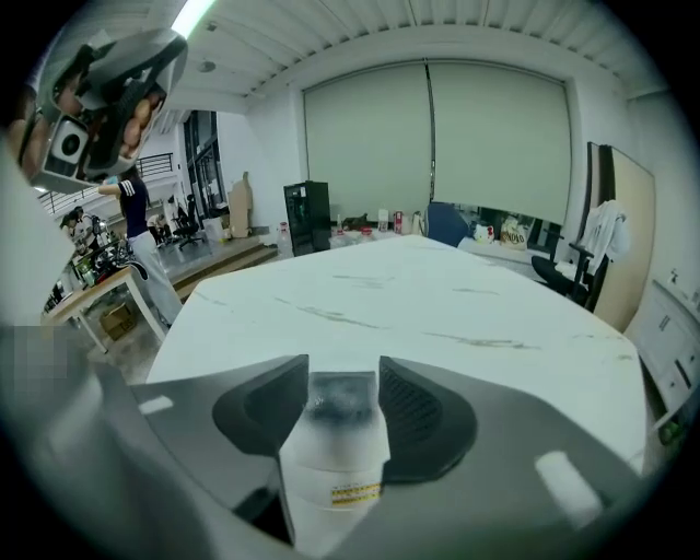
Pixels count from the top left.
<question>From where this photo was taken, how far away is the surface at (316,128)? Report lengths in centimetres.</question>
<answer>About 199.5 cm.</answer>
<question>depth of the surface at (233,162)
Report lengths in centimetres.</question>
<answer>About 276.4 cm.</answer>
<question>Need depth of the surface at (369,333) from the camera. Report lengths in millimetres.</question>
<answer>About 201 mm.</answer>
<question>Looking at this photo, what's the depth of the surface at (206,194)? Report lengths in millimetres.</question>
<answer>About 4260 mm.</answer>
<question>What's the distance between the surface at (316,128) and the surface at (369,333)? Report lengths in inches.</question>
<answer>About 116.8 in.</answer>
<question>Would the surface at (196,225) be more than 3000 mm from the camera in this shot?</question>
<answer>Yep.</answer>
